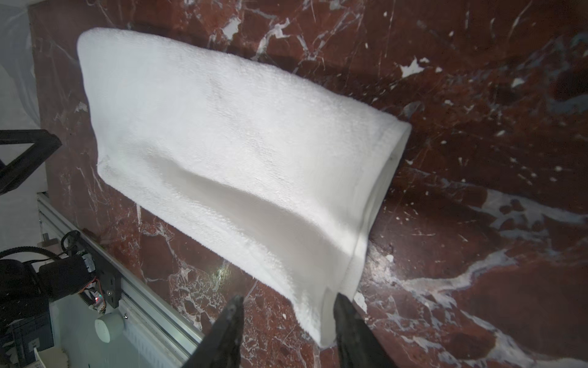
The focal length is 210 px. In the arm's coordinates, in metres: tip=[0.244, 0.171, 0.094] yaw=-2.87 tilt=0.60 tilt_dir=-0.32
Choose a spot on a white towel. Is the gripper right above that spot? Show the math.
White towel: at (258, 160)
Where the gripper would land: (329, 246)
Error right in the image ≈ -0.063 m
Error up in the image ≈ 0.058 m
Image right, in the arm's axes = (cos(yaw), sin(yaw)) = (cos(-2.87), sin(-2.87)) = (-0.963, -0.268)
Image up, in the arm's axes = (-sin(yaw), cos(yaw)) = (0.268, -0.963)
Move = error right × image right + error up × image up = -0.063 × (-0.963, -0.268) + 0.058 × (0.268, -0.963) = (0.076, -0.039) m
New position = tip + move = (0.244, 0.171) + (0.076, -0.039) = (0.320, 0.132) m
Distance to move = √(0.076² + (-0.039)²) = 0.085 m
Lined up (within 0.02 m)? 0.085 ≥ 0.02, so no
